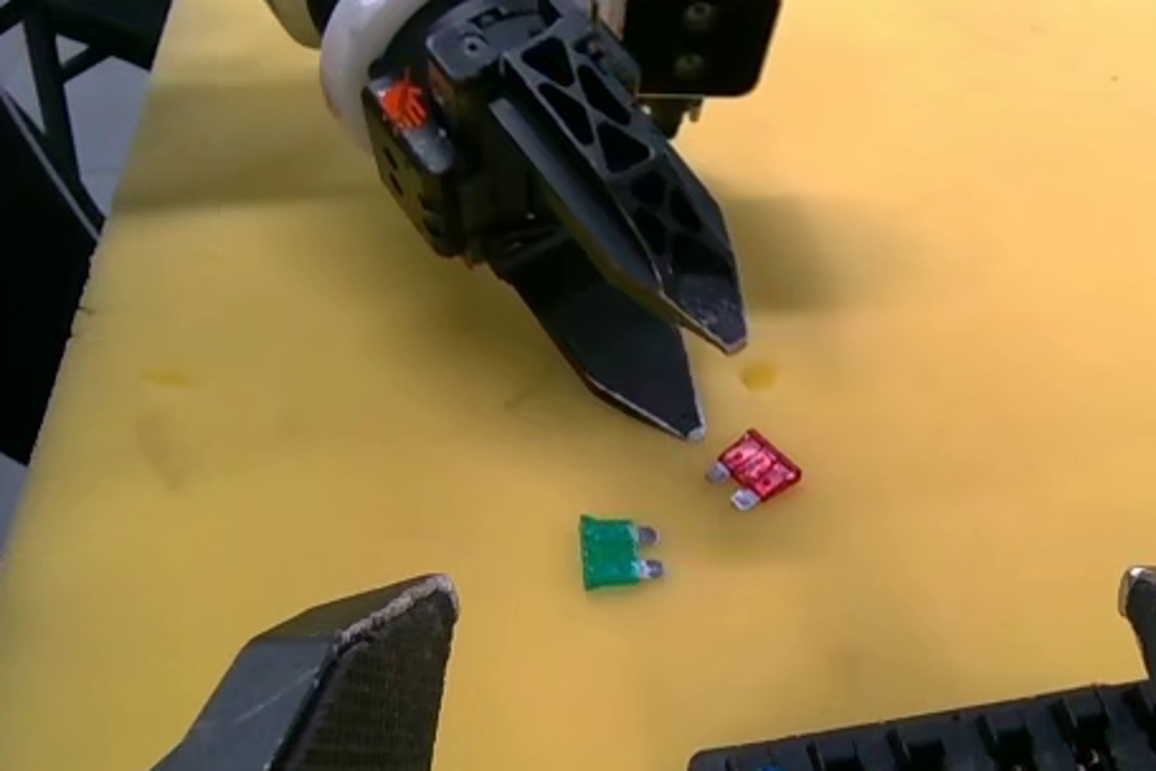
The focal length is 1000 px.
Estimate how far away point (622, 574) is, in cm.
23.3
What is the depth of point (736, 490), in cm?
25.6
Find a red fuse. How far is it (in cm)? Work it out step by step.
Pixel: (764, 472)
Endpoints: (728, 448), (774, 494)
Size in the image = sqrt((774 - 728)^2 + (494 - 448)^2) = 65 px
True size ≈ 1.8 cm
Distance from the camera = focal length * true size / size in the image = 1000 * 1.8 / 65 = 27.7 cm
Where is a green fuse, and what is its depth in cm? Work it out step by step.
Pixel: (612, 561)
Endpoints: (618, 520), (624, 583)
Size in the image = sqrt((624 - 618)^2 + (583 - 520)^2) = 63 px
True size ≈ 1.6 cm
Distance from the camera = focal length * true size / size in the image = 1000 * 1.6 / 63 = 25.4 cm
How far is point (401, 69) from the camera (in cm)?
23.5
